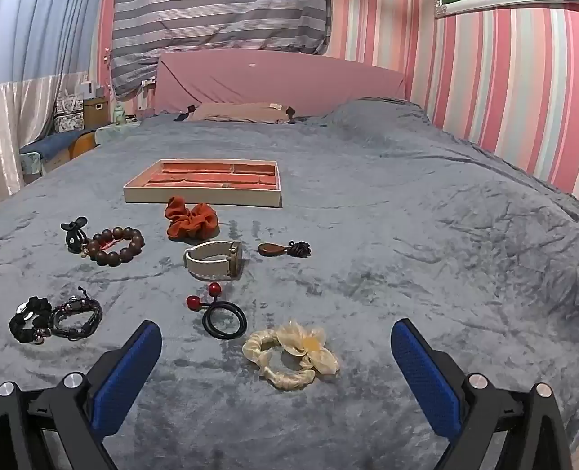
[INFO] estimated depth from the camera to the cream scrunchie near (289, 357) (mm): 251
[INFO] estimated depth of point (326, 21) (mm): 1686
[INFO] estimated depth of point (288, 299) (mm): 329
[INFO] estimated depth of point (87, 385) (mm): 57
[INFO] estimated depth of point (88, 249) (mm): 343
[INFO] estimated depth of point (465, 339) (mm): 279
